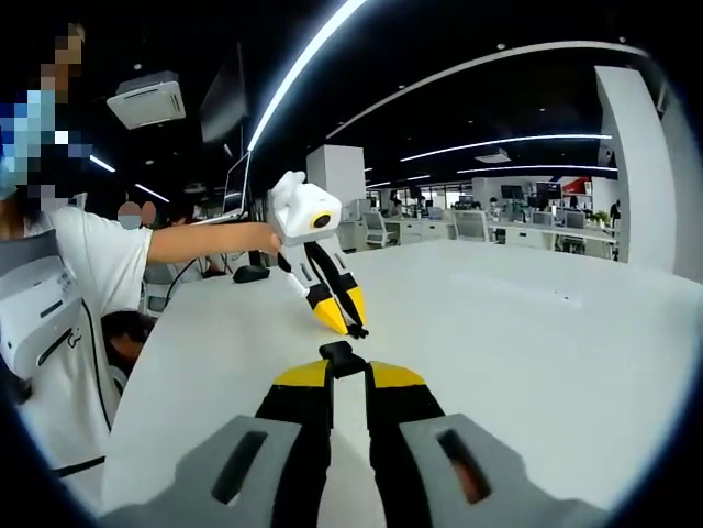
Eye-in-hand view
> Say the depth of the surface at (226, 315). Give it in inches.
Estimated at 13.6 inches.
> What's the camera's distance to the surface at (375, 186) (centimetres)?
Depth: 599.5 centimetres.
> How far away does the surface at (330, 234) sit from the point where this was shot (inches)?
Roughly 12.5 inches.
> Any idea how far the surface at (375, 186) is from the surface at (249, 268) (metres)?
About 5.881 metres.
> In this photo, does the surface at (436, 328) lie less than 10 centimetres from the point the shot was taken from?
no
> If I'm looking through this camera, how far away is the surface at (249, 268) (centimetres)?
The camera is 57.3 centimetres from the surface at (249, 268).
